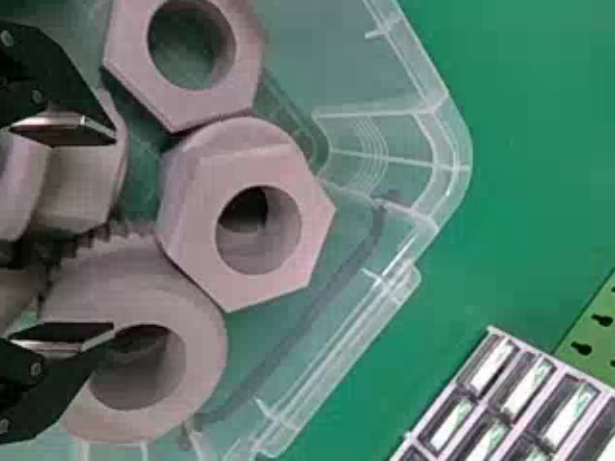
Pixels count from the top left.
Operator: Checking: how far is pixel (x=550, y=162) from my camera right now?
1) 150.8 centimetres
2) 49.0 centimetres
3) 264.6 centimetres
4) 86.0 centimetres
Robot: 2
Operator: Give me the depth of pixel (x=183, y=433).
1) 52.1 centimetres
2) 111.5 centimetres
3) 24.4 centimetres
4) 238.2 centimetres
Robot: 3
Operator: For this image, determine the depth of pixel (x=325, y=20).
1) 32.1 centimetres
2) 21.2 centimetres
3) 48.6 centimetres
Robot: 2
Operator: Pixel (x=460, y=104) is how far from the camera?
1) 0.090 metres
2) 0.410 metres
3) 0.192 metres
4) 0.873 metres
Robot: 2
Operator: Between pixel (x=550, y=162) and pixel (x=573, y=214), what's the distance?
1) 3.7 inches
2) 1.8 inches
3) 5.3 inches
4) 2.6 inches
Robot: 1
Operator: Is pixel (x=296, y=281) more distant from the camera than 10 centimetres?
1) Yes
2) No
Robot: 1
